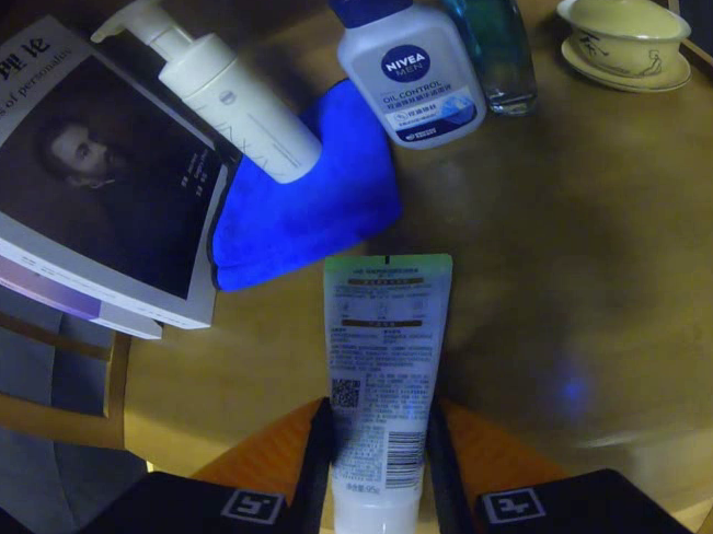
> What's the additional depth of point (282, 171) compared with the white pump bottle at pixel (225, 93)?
2.3 inches
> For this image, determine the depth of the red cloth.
no red cloth in view
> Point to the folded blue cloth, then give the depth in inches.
(312, 202), 8.4 inches
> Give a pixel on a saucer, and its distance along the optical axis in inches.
(658, 83), 5.1 inches
